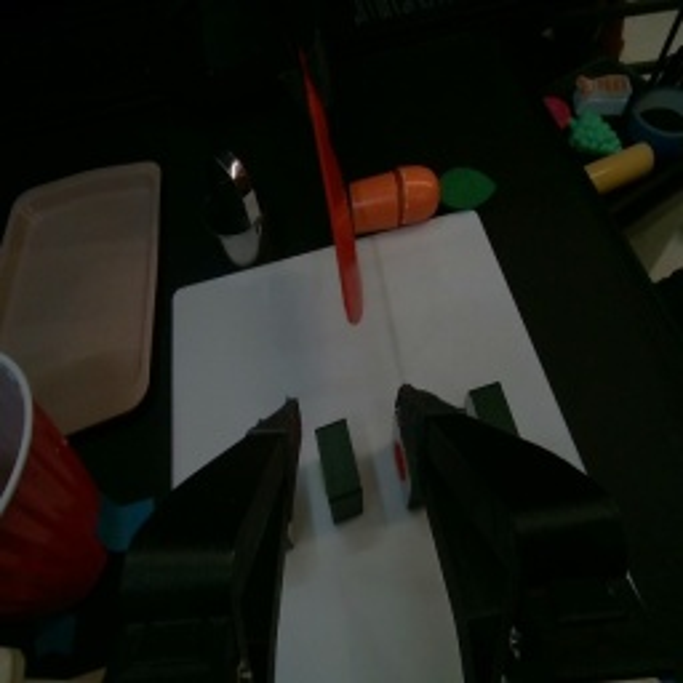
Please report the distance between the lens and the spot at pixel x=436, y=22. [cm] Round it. Roughly 49cm from the viewpoint.
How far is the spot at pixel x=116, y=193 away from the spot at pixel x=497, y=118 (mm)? That's roughly 388mm.
